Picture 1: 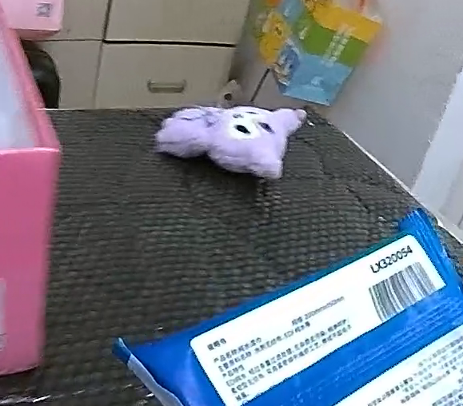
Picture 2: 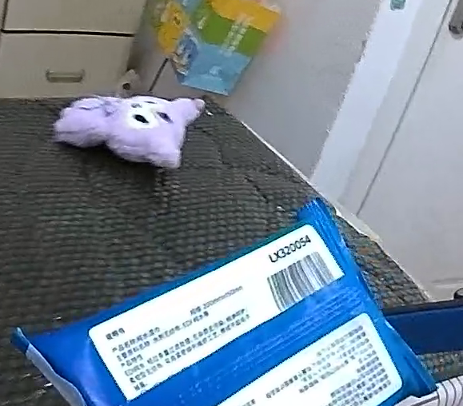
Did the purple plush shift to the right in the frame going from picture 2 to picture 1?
yes

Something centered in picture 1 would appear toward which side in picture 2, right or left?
left

